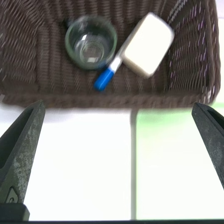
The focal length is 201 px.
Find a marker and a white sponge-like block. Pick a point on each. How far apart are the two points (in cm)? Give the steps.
Marker: pixel (107, 72), depth ~ 33.2 cm
White sponge-like block: pixel (146, 45), depth ~ 32.3 cm
Offset in the image plane ~ 7.5 cm
Depth offset = 33.2 - 32.3 = 0.9 cm
Distance = sqrt(offset in the image plane**2 + depth offset**2) = sqrt(7.5**2 + 0.9**2) = 7.6 cm
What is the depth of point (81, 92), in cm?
33.9
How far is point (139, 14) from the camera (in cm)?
34.7
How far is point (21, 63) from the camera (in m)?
0.305
